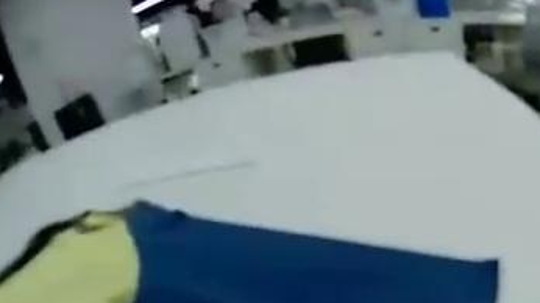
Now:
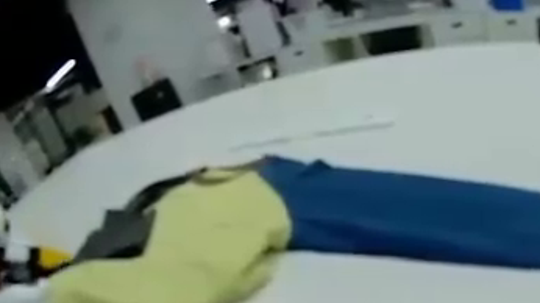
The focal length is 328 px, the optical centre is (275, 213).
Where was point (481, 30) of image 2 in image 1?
[402, 38]
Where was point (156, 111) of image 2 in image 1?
[79, 129]
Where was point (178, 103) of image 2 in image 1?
[100, 121]
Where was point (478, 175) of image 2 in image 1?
[332, 228]
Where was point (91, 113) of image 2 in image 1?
[18, 128]
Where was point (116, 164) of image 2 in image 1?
[25, 196]
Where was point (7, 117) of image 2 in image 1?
out of view
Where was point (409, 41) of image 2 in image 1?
[336, 49]
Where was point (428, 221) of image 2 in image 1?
[259, 289]
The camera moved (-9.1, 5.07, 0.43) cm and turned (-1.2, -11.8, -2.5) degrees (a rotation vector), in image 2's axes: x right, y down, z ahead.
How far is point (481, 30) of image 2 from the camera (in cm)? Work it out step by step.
Match in image 1: (402, 38)
Lens distortion: too large to triangulate
Estimated depth ≈ 163.6 cm
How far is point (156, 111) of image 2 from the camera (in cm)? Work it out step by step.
Match in image 1: (79, 129)
Lens distortion: too large to triangulate
Estimated depth ≈ 271.1 cm
